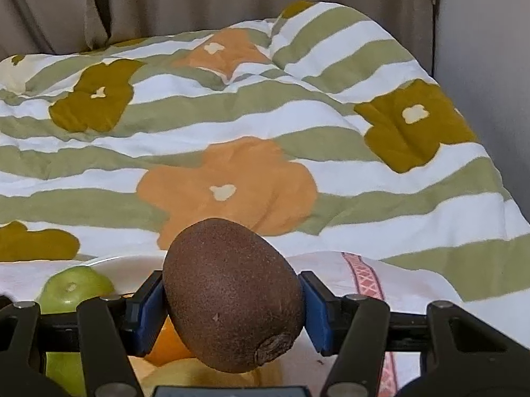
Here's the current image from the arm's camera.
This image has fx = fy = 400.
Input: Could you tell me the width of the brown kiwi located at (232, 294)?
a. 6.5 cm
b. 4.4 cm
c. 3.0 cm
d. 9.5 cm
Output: b
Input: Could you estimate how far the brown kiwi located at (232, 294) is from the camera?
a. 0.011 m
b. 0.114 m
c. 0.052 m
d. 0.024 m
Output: b
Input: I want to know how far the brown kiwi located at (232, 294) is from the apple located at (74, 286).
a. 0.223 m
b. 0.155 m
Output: b
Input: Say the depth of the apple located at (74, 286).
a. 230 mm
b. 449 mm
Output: a
